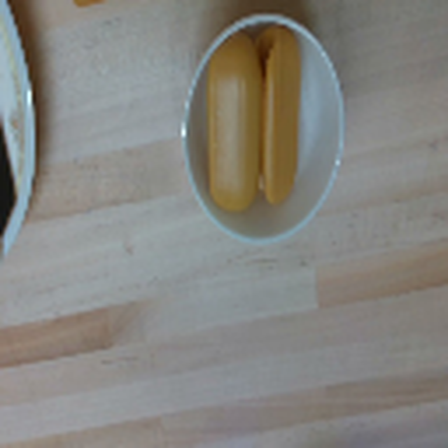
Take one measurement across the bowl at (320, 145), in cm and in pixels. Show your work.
True size ≈ 11.2 cm
Edges: (183, 129), (341, 129)
Apparent size = 341 - 183 = 158 px
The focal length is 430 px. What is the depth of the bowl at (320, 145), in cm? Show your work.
Depth = focal length * true size / apparent size = 430 * 11.2 / 158 = 30.5 cm
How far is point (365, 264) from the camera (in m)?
0.39
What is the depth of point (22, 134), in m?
0.34
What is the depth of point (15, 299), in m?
0.40
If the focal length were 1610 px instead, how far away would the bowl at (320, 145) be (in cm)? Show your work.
Depth = focal length * true size / apparent size = 1610 * 11.2 / 158 = 114.1 cm
